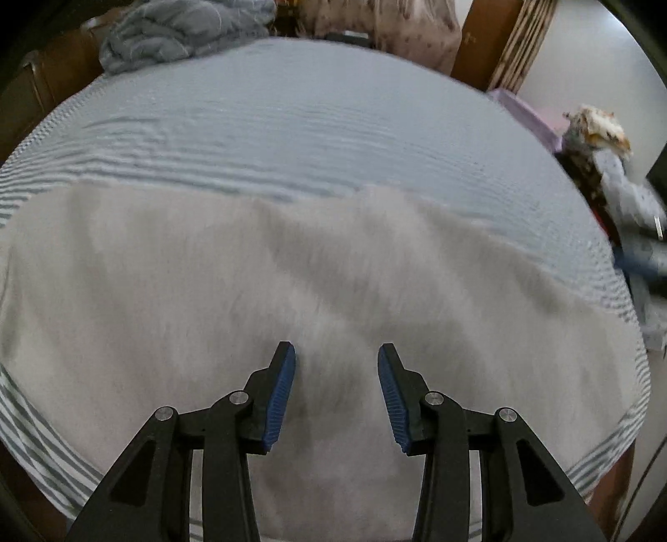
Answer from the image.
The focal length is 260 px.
<question>Is it point column 274, row 93 or point column 158, row 239 that's closer to the camera?</question>
<answer>Point column 158, row 239</answer>
<question>What's the camera depth reading for point column 458, row 217, in mm? No need to be exact.</question>
<answer>226 millimetres</answer>
<question>How far is point column 274, row 93 from point column 359, row 475, in mm? No need to be exact.</question>
<answer>466 millimetres</answer>
<question>Pick the farther one: point column 312, row 96 or point column 533, row 292.</question>
<answer>Point column 312, row 96</answer>
<question>How far off is point column 359, row 475 from whoever took this picture, in mm? No need to be exact.</question>
<answer>115 millimetres</answer>
<question>What's the camera's distance to point column 149, row 153, in mm? No need to be exact.</question>
<answer>202 millimetres</answer>
